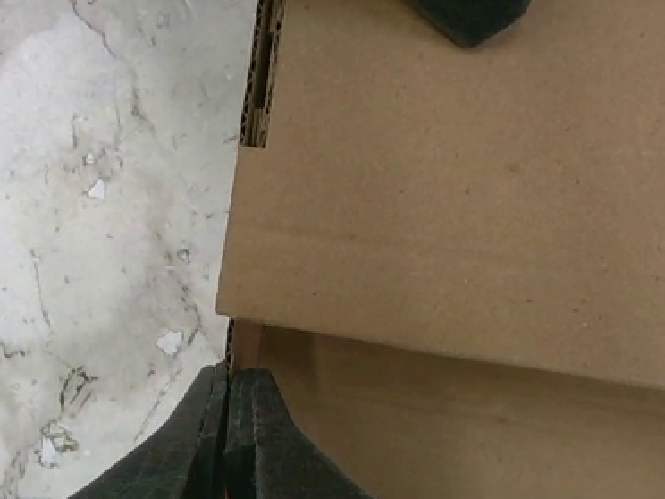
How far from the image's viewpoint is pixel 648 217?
0.121m

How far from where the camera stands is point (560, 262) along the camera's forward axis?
0.399 feet

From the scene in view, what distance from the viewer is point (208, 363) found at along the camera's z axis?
17.9 cm

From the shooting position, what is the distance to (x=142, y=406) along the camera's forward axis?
0.588 ft

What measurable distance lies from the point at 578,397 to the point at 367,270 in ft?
0.214

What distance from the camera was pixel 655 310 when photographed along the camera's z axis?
0.120 metres

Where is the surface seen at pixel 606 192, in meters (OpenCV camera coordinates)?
(0.045, -0.009, 0.121)

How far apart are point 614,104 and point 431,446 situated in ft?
0.267

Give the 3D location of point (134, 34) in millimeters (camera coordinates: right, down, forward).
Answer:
(-51, -55, 181)

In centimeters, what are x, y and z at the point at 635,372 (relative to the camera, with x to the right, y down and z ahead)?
(5.0, 2.1, 12.1)

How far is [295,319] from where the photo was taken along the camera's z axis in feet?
0.411

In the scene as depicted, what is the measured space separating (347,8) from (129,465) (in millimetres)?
84

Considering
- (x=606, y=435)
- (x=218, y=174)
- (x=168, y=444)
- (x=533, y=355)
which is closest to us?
(x=168, y=444)

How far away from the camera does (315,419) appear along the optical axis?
16.1 cm

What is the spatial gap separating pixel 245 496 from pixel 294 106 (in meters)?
0.071

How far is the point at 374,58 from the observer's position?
0.125m

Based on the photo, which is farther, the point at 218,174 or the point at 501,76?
the point at 218,174

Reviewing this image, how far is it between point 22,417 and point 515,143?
143 millimetres

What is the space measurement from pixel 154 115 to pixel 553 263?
10.8cm

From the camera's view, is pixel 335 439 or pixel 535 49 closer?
pixel 535 49

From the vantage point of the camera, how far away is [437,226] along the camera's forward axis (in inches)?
4.86

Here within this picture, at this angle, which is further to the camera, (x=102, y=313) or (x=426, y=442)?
(x=102, y=313)

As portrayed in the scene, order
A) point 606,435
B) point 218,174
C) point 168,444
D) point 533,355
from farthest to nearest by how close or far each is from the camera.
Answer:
point 218,174, point 606,435, point 533,355, point 168,444
